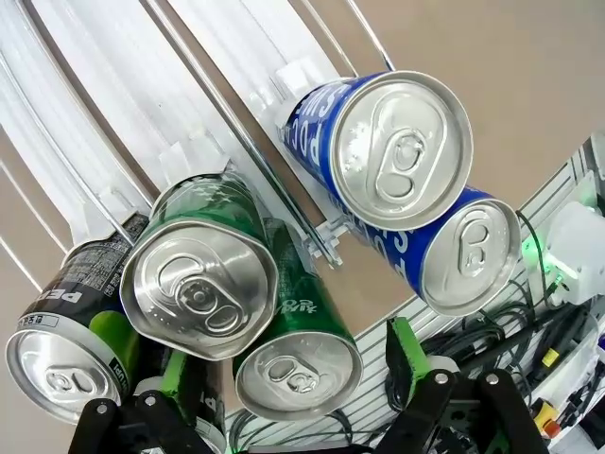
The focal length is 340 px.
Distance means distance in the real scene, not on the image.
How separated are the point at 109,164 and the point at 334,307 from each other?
0.173 m

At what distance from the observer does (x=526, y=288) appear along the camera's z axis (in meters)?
0.536

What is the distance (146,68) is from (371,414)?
625 millimetres

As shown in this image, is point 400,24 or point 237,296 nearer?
point 237,296

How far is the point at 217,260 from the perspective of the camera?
0.100 metres

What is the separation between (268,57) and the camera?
20.3cm

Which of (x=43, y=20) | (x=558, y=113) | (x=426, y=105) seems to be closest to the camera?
(x=426, y=105)

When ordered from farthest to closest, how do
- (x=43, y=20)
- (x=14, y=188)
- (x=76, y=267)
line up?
1. (x=14, y=188)
2. (x=43, y=20)
3. (x=76, y=267)

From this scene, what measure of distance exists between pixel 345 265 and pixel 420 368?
17.0 centimetres

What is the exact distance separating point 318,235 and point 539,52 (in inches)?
10.98

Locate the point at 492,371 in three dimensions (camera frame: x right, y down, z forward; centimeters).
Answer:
(6.3, 4.6, 9.4)

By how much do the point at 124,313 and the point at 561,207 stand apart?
636mm

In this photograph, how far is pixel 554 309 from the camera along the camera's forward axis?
0.550 meters

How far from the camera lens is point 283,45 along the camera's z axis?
0.662ft

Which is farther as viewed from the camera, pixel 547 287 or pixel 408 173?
pixel 547 287

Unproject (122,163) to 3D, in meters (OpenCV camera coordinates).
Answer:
(-0.119, -0.045, 0.206)

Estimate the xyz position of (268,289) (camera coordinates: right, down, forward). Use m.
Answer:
(-0.010, 0.019, 0.107)

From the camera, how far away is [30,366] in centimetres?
9.6

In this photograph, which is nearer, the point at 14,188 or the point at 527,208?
the point at 14,188

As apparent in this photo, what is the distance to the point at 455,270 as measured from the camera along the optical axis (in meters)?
0.120

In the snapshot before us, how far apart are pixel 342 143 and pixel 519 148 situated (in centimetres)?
26.3

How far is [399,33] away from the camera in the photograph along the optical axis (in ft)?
0.711

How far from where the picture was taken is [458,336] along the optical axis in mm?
499
